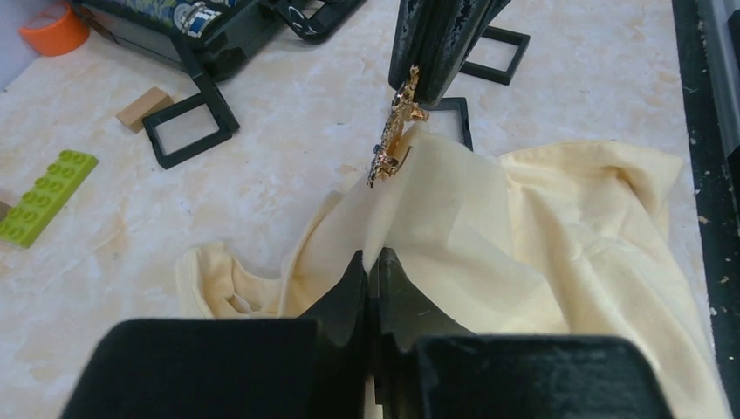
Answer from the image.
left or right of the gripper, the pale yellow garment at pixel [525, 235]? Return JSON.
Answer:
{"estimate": "right"}
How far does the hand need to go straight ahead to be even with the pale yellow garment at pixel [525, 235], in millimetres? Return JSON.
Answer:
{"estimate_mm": 90}
